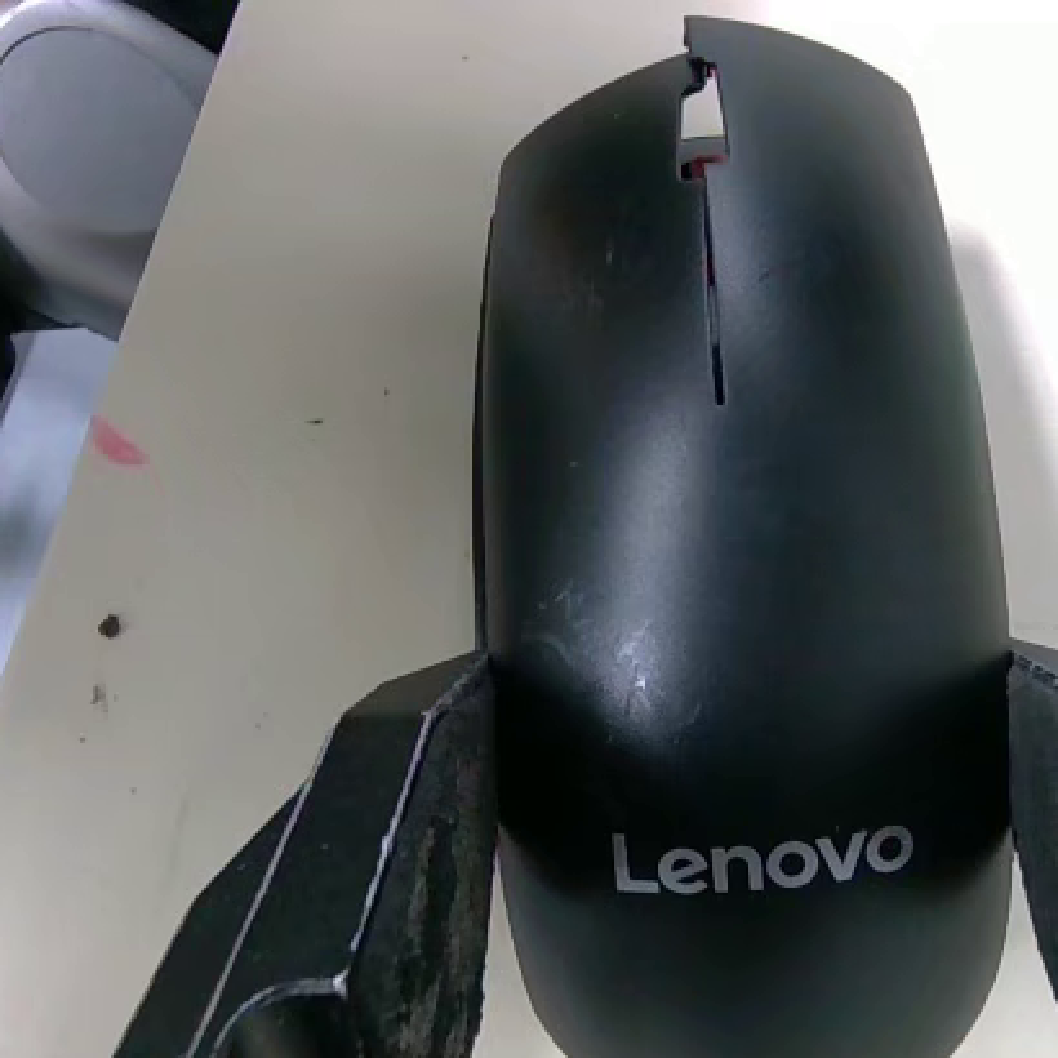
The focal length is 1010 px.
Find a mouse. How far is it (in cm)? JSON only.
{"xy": [739, 548], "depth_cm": 8.9}
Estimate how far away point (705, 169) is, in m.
0.102
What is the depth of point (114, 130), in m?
0.265
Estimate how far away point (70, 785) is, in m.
0.132
